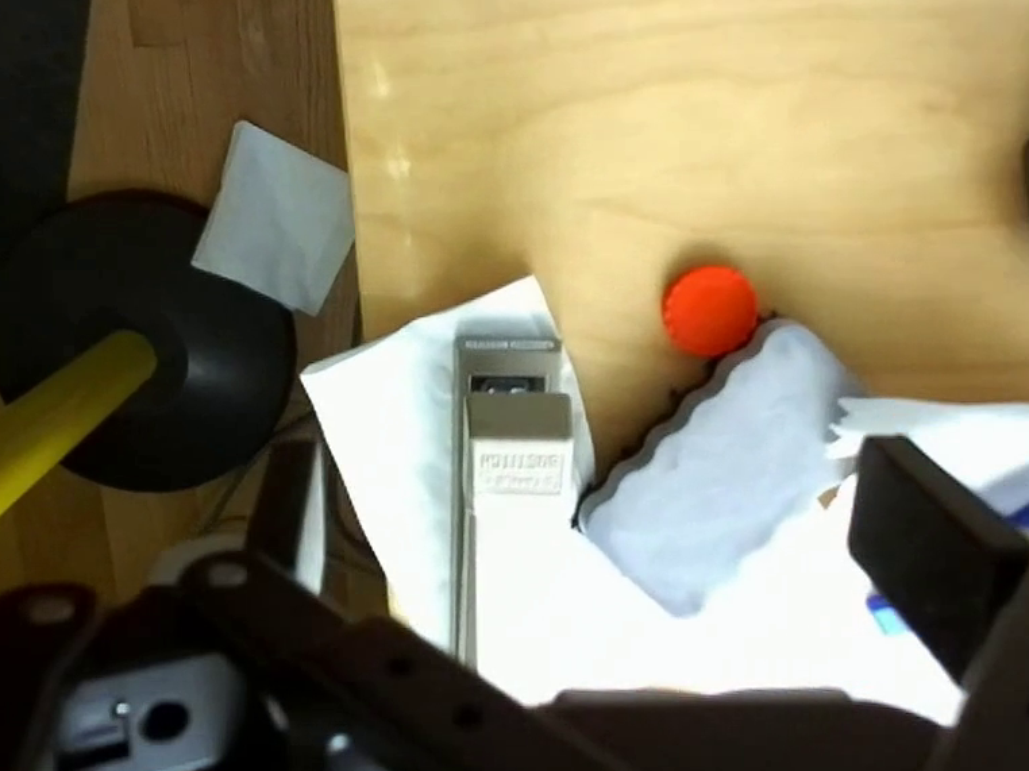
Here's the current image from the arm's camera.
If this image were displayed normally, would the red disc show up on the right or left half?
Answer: right
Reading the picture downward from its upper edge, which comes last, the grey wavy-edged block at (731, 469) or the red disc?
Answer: the grey wavy-edged block
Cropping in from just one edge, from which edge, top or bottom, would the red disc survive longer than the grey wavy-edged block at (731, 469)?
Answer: bottom
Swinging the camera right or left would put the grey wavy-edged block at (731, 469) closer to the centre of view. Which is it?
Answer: right
